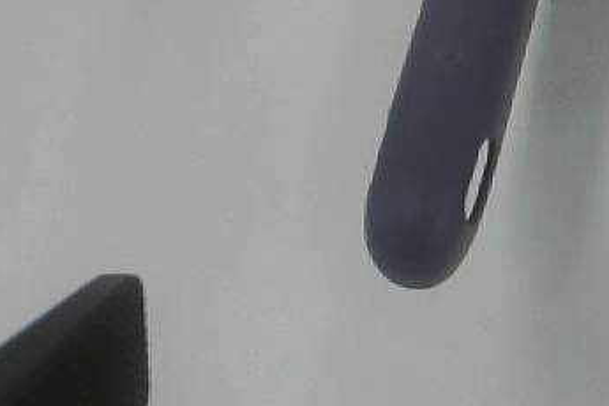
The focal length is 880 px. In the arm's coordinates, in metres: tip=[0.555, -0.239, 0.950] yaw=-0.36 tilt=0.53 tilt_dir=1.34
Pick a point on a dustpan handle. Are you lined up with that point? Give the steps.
Dustpan handle: at (458, 83)
Going straight down, the gripper lands at: (447, 283)
Offset right in the picture ≈ 0.006 m
Offset up in the picture ≈ 0.050 m
Picture right, in the arm's axes = (cos(yaw), sin(yaw)) = (cos(-0.36), sin(-0.36)) = (0.936, -0.352)
Picture up, in the arm's axes = (-sin(yaw), cos(yaw)) = (0.352, 0.936)
Move = offset right × picture right + offset up × picture up = 0.006 × (0.936, -0.352) + 0.050 × (0.352, 0.936) = (0.023, 0.045) m
New position = tip + move = (0.555, -0.239) + (0.023, 0.045) = (0.578, -0.194) m
Length of the move = √(0.023² + 0.045²) = 0.051 m
Lined up (within 0.02 m)? 0.051 ≥ 0.02, so no
